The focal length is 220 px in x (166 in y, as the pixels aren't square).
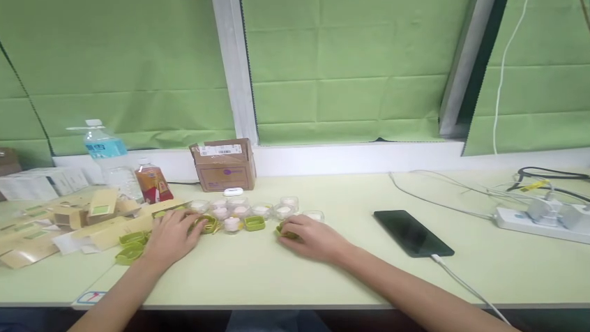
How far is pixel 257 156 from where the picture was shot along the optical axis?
0.896 m

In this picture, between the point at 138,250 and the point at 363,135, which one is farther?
the point at 363,135

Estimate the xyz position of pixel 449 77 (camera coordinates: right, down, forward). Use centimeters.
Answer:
(53.7, -40.8, 83.8)

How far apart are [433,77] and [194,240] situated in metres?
1.019

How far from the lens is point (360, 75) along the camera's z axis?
0.809m

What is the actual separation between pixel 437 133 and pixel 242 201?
0.836 m

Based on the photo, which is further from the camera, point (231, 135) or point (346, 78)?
point (231, 135)

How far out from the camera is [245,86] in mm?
782

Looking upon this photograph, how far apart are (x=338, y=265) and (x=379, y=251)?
11.2cm

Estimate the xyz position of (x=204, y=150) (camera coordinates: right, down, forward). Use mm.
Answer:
(-280, -62, 671)

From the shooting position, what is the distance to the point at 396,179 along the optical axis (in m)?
0.795

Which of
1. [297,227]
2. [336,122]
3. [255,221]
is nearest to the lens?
[297,227]

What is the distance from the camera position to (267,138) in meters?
0.912

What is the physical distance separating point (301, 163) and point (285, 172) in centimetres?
8.6

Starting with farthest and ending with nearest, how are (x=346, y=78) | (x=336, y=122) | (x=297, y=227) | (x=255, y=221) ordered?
(x=336, y=122)
(x=346, y=78)
(x=255, y=221)
(x=297, y=227)

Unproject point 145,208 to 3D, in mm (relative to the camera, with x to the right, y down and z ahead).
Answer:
(-382, 145, 541)

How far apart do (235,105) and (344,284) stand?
2.540ft

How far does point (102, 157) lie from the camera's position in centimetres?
59.9

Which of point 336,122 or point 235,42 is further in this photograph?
point 336,122

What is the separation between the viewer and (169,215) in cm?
43.0

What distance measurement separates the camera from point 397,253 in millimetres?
405

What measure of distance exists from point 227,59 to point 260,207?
651mm

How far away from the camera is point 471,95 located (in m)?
0.826
